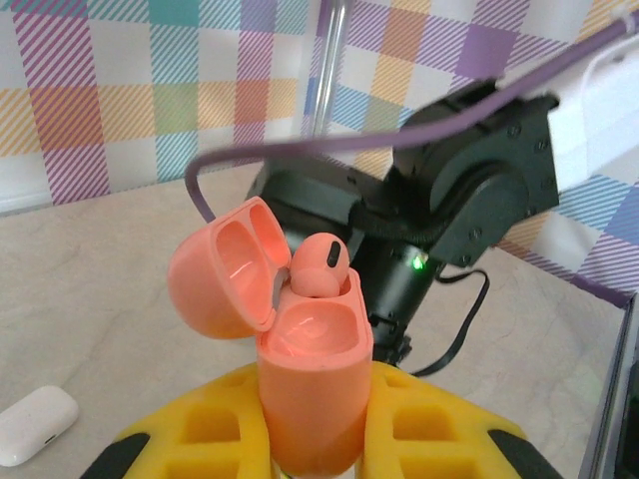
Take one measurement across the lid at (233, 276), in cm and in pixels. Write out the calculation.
Physical size: about 2.1 cm
Edge pixels: (204, 227), (264, 330)
Size in the image = sqrt((264 - 204)^2 + (330 - 227)^2) = 119 px
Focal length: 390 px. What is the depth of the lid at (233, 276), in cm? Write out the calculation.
Distance = focal length * physical size / size in the image = 390 * 2.1 / 119 = 6.9 cm
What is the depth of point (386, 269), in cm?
22.4
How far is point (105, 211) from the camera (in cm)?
59.7
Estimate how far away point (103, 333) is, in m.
0.40
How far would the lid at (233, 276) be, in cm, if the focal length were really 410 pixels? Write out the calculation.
Distance = focal length * physical size / size in the image = 410 * 2.1 / 119 = 7.2 cm
